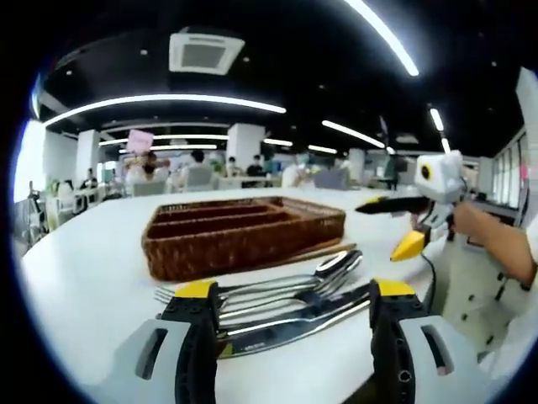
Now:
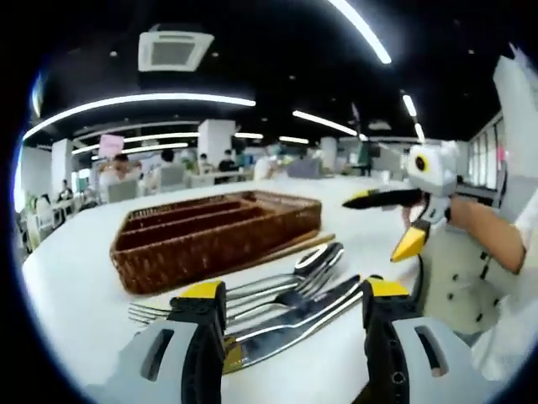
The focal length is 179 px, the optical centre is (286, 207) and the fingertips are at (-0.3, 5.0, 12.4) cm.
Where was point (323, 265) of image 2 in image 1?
[341, 269]
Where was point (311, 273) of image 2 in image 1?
[330, 275]
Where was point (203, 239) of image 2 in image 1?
[232, 236]
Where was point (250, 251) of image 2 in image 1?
[275, 252]
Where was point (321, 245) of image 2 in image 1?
[342, 252]
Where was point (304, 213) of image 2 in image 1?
[328, 221]
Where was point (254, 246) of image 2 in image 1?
[279, 247]
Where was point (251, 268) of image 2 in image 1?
[274, 267]
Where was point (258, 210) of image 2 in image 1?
[284, 215]
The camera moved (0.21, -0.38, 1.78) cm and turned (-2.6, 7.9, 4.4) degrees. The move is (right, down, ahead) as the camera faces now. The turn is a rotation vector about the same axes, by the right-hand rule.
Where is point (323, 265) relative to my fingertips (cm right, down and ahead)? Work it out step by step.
Same point in image 1: (341, 269)
Lens distortion: too large to triangulate
Estimated depth ~ 17.6 cm
Right of the camera ~ 3.8 cm
Down from the camera ~ 6.0 cm
From the fingertips = (right, down, depth) - fingertips = (3.8, 6.0, 17.6) - (-0.3, 5.0, 12.4) = (4.1, 1.0, 5.2) cm
Between the fingers? no
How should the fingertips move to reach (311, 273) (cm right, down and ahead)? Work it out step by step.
Same point in image 1: (330, 275)
Lens distortion: too large to triangulate
Estimated depth ~ 17.5 cm
Right of the camera ~ 2.6 cm
Down from the camera ~ 6.8 cm
From the fingertips = (right, down, depth) - fingertips = (2.6, 6.8, 17.5) - (-0.3, 5.0, 12.4) = (2.9, 1.8, 5.1) cm
Between the fingers? no
